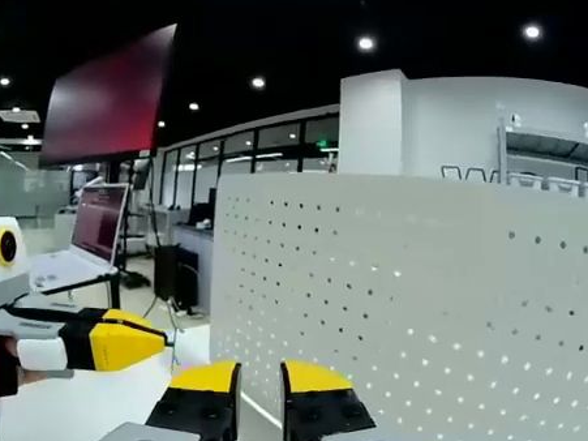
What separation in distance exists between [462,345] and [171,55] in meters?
0.736

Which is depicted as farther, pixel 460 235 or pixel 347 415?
pixel 460 235

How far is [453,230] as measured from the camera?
21.1 cm

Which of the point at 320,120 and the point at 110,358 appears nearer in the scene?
the point at 110,358

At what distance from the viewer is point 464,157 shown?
7.175 ft

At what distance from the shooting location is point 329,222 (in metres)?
0.300

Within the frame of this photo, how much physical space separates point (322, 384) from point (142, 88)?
0.686 meters

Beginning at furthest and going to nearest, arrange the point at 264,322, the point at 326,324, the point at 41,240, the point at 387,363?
the point at 41,240 > the point at 264,322 > the point at 326,324 > the point at 387,363

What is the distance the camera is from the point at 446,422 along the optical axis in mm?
186

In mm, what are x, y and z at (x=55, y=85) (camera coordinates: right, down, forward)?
(-840, -519, 626)

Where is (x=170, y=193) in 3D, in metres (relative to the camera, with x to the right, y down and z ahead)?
(-2.759, -0.627, 5.729)

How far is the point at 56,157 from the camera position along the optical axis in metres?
0.613

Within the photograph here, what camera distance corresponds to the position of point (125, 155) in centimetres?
54.6

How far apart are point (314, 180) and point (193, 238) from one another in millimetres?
2482

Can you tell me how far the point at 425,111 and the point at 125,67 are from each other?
2701 millimetres

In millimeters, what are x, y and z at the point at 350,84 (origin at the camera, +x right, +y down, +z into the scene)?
(643, -1480, 2708)

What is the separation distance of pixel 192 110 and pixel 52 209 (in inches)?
133.53

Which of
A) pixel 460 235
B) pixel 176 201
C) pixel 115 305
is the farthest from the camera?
pixel 176 201

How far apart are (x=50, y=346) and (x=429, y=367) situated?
0.298m

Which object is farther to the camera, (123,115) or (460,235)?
(123,115)

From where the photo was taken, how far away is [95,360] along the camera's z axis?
4.48 inches

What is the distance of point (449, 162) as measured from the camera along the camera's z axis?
2.297m

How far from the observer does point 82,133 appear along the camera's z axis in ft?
1.903
